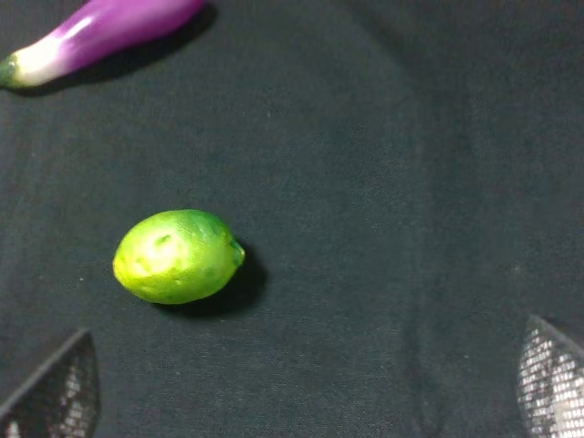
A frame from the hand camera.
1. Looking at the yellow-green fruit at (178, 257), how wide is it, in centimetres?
About 7.4 centimetres.
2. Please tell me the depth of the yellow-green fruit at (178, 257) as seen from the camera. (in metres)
About 0.359 metres.
